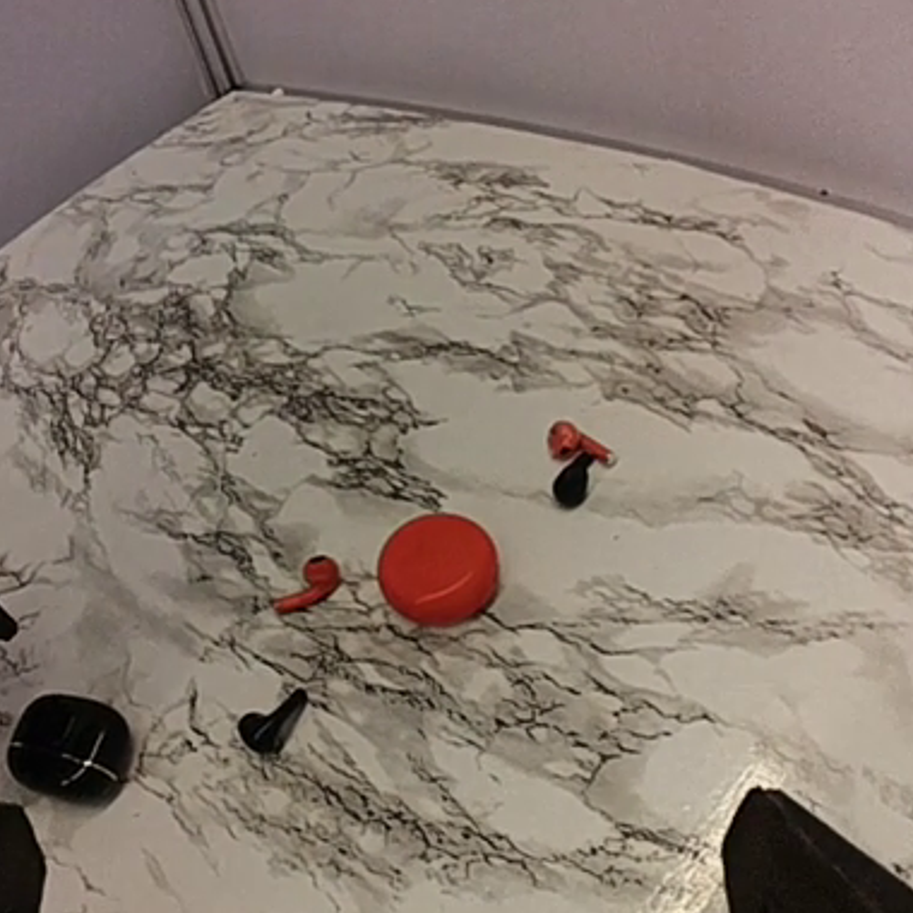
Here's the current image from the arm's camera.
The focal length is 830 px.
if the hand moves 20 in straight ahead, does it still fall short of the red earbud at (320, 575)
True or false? false
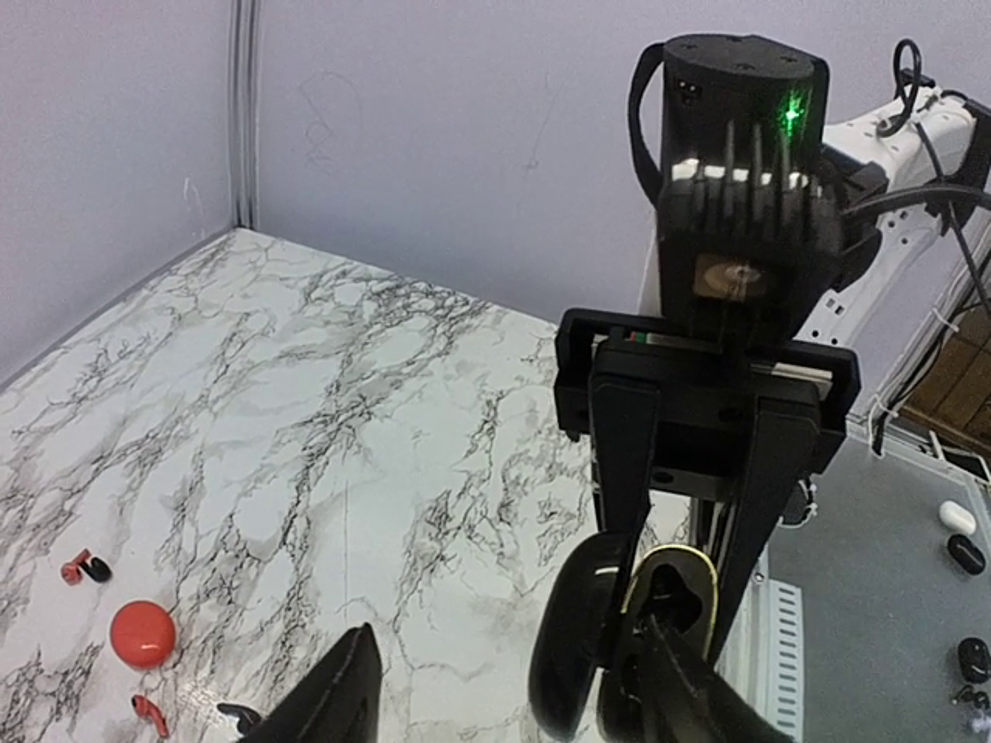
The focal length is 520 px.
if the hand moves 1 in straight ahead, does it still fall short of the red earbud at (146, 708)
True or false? true
